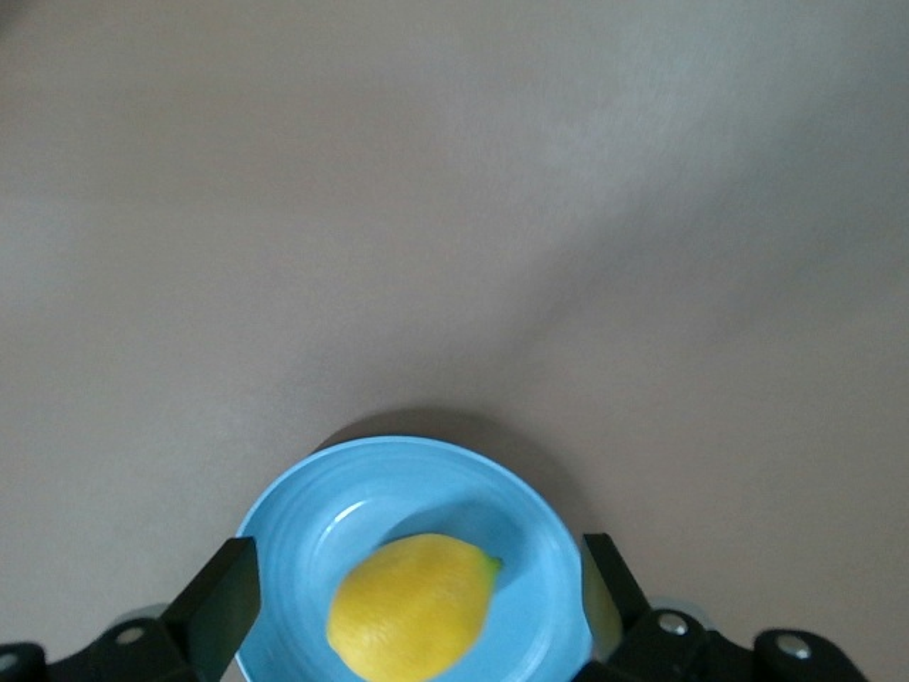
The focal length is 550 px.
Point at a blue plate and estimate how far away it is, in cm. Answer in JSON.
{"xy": [358, 496], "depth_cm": 29.6}
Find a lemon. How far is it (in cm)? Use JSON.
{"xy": [408, 610], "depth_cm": 25.2}
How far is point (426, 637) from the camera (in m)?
0.251
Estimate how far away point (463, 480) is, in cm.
28.7
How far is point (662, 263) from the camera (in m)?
0.272
